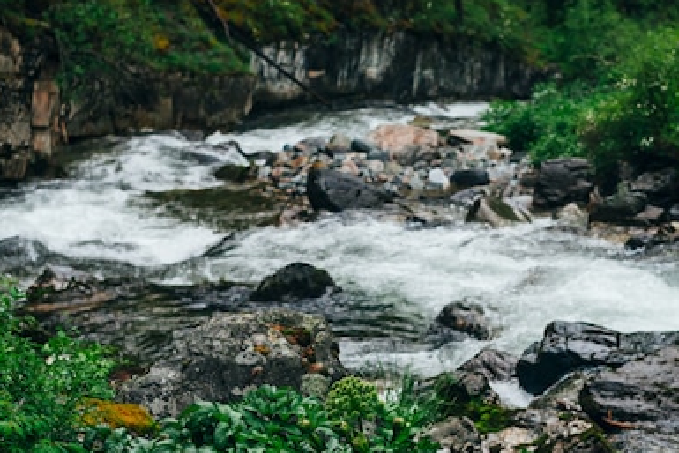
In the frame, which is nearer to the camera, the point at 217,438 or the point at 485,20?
the point at 217,438

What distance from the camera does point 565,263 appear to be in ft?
45.4

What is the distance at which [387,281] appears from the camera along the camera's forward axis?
1344cm

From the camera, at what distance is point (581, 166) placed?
61.6ft

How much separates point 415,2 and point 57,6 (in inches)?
690

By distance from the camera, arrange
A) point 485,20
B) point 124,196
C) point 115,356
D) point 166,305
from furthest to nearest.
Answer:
1. point 485,20
2. point 124,196
3. point 166,305
4. point 115,356

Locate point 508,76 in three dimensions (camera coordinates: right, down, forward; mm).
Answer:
(6439, -5704, 35510)

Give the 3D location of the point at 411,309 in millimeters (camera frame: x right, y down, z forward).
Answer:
(936, 1070, 12162)

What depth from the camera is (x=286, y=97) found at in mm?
28166

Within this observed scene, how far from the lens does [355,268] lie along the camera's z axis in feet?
46.2

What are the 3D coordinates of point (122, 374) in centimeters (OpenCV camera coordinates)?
(-199, 136, 884)

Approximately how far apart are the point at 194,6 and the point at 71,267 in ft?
46.6

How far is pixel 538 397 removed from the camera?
918cm

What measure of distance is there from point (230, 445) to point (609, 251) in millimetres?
11261

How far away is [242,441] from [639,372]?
19.1 ft

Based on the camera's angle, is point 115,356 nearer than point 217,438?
No

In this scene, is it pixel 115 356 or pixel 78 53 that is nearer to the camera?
pixel 115 356

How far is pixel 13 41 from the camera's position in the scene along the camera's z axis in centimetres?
1746

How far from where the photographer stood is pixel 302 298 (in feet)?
41.0

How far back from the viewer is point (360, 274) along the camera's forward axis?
13.8m

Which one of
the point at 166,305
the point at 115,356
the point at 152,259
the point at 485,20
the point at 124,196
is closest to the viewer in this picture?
the point at 115,356

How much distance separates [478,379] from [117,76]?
14518mm

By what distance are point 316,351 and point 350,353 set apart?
212 cm
